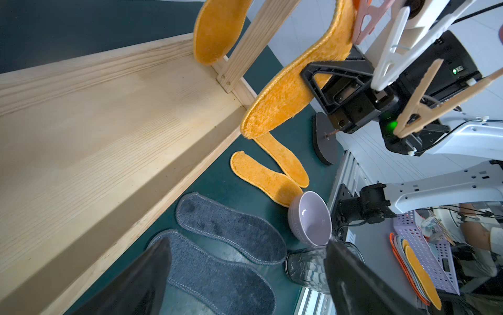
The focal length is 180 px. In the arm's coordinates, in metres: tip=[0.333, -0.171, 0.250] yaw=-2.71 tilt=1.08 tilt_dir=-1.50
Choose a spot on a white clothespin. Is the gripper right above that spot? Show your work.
White clothespin: pixel (393, 62)
Spot straight below the gripper: (162, 254)
Offset right in the image ≈ 0.123 m
Offset up in the image ≈ 0.154 m
Image right, in the arm's axes = (cos(yaw), sin(yaw)) = (cos(-2.71), sin(-2.71)) = (-0.908, -0.418)
Image up, in the arm's axes = (-sin(yaw), cos(yaw)) = (0.418, -0.908)
Move = offset right · image right + offset up · image up = 0.123 · (-0.908, -0.418) + 0.154 · (0.418, -0.908) = (-0.047, -0.191) m
Goal = tip + move = (0.333, -0.171) + (-0.047, -0.191) = (0.286, -0.362) m
Distance to move = √((-0.047)² + (-0.191)²) = 0.197 m
Lined up (within 0.02 m)? 0.197 ≥ 0.02, so no
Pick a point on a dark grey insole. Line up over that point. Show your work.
Dark grey insole: pixel (203, 217)
Spot straight below the gripper: (162, 254)
Offset right in the image ≈ 0.055 m
Offset up in the image ≈ 0.056 m
Image right, in the arm's axes = (cos(yaw), sin(yaw)) = (cos(-2.71), sin(-2.71)) = (-0.908, -0.418)
Image up, in the arm's axes = (-sin(yaw), cos(yaw)) = (0.418, -0.908)
Move = offset right · image right + offset up · image up = 0.055 · (-0.908, -0.418) + 0.056 · (0.418, -0.908) = (-0.027, -0.074) m
Goal = tip + move = (0.333, -0.171) + (-0.027, -0.074) = (0.306, -0.245) m
Distance to move = √((-0.027)² + (-0.074)²) = 0.079 m
Lined up before the move (within 0.02 m)? 0.079 ≥ 0.02, so no
